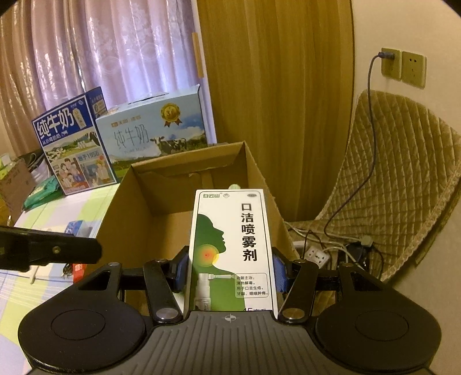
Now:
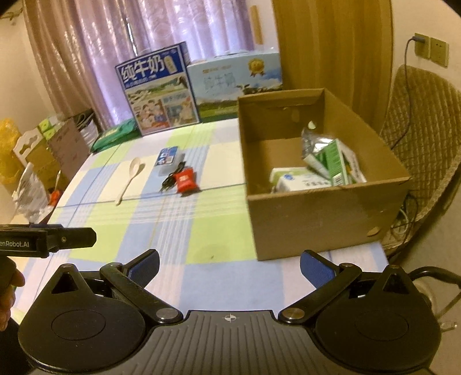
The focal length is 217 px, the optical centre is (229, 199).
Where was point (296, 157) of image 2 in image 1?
hidden
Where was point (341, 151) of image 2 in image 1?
hidden
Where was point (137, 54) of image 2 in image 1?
[85, 90]
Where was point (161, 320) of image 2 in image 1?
on the gripper
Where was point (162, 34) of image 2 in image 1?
[110, 68]
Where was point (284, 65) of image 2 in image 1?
[216, 104]
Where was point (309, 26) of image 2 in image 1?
[246, 52]
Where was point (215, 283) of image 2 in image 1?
out of view
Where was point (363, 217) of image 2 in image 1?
out of view
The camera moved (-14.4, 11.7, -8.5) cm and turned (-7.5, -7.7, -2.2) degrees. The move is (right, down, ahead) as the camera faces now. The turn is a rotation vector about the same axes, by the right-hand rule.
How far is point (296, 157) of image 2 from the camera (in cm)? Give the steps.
In image 1: hidden, so can't triangulate
Depth by eye ≈ 46.6 cm
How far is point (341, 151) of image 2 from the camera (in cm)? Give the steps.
In image 1: hidden, so can't triangulate
Depth by eye ≈ 30.8 cm
